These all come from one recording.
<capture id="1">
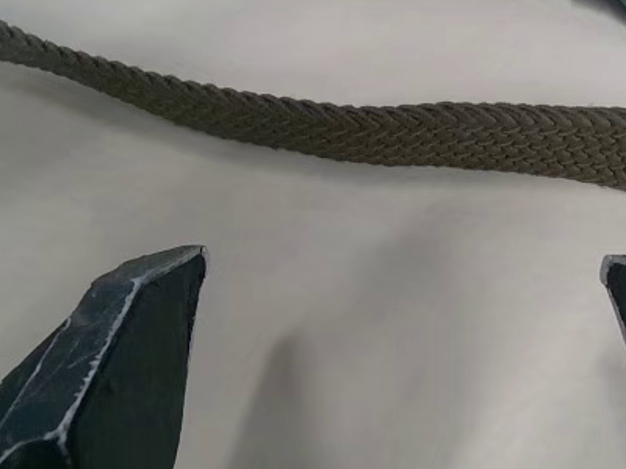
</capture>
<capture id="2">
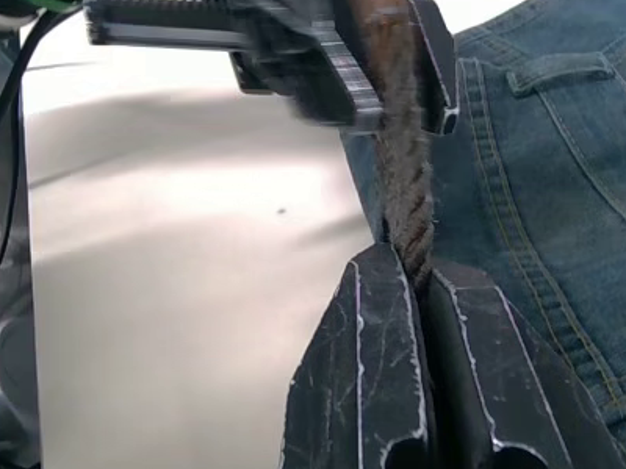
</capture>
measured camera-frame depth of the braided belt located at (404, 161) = 0.092 m
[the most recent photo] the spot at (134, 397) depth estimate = 0.244 m
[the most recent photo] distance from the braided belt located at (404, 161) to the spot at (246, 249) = 0.191 m
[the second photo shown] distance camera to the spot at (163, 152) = 0.333 m
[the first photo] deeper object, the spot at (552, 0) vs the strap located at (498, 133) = The spot at (552, 0)
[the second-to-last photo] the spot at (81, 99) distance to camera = 0.183 m
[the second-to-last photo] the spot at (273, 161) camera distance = 0.166 m
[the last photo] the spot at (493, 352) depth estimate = 0.066 m
